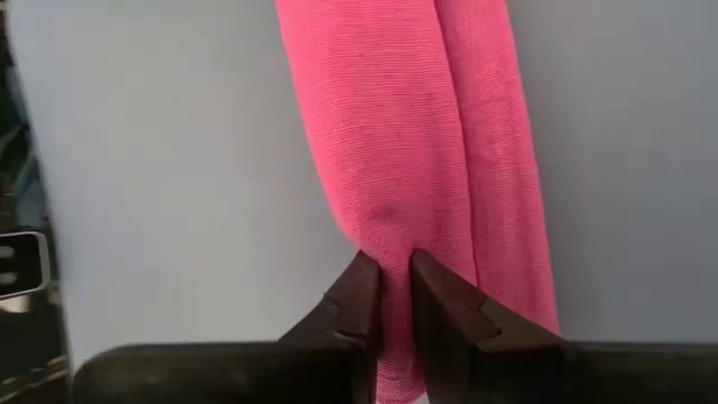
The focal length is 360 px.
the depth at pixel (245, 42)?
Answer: 15.7 cm.
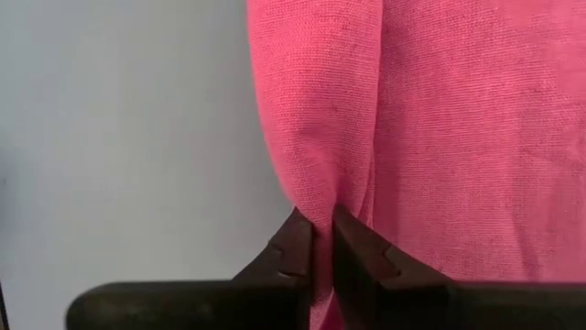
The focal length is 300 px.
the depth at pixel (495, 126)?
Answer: 11.1 cm.
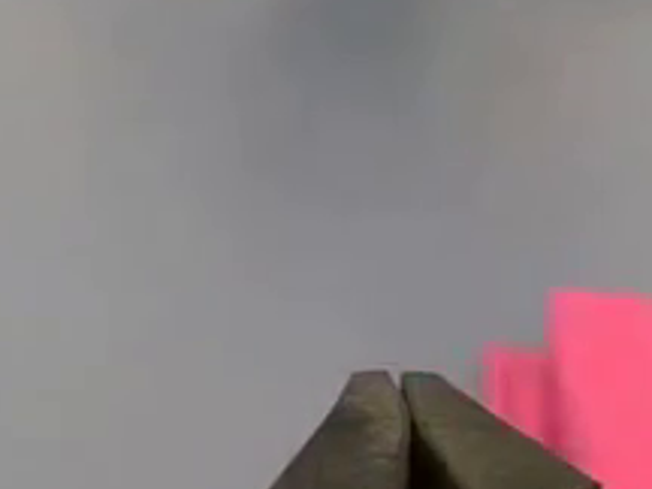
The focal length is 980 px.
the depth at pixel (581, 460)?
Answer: 24.6 cm.
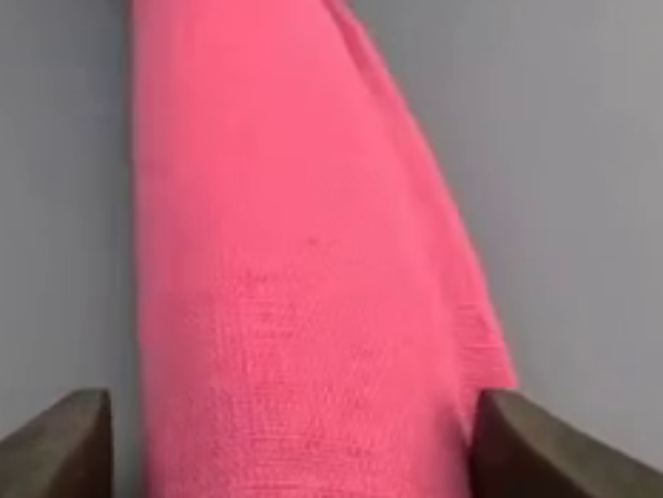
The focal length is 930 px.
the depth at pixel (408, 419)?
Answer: 11.0 cm.
